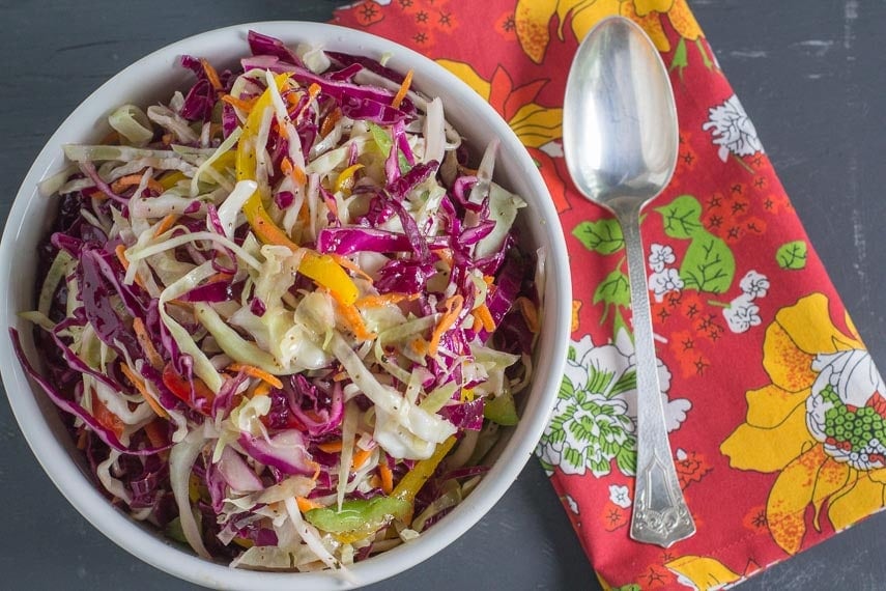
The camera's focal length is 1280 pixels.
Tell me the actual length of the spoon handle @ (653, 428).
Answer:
~14.7 centimeters
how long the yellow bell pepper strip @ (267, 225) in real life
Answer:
~7.4 centimeters
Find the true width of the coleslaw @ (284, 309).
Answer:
~19.5 centimeters
